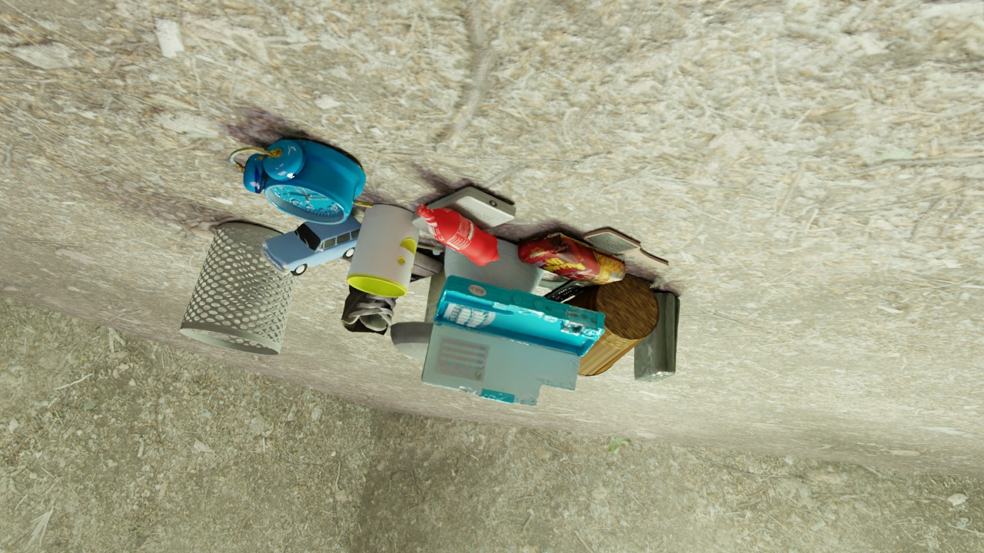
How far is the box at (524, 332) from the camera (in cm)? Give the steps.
Edges: (438, 299), (599, 338)
True span across the view ≈ 23.4 cm
Span in pixels = √((599 − 438)² + (338 − 299)²) = 166 px
Focal length ≈ 710 px
Depth = focal length × true span / span in pixels = 710 × 23.4 / 166 = 100.1 cm
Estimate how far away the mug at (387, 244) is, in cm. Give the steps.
Edges: (397, 206), (375, 295)
True span across the view ≈ 12.5 cm
Span in pixels = √((397 − 375)² + (295 − 206)²) = 92 px
Depth = focal length × true span / span in pixels = 710 × 12.5 / 92 = 96.5 cm
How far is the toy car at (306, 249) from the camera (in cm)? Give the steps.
Edges: (266, 258), (361, 225)
True span across the view ≈ 13.6 cm
Span in pixels = √((361 − 266)² + (258 − 225)²) = 101 px
Depth = focal length × true span / span in pixels = 710 × 13.6 / 101 = 95.6 cm
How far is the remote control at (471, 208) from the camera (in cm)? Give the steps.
Edges: (413, 217), (515, 208)
True span across the view ≈ 13.1 cm
Span in pixels = √((515 − 413)² + (217 − 208)²) = 102 px
Depth = focal length × true span / span in pixels = 710 × 13.1 / 102 = 91.2 cm
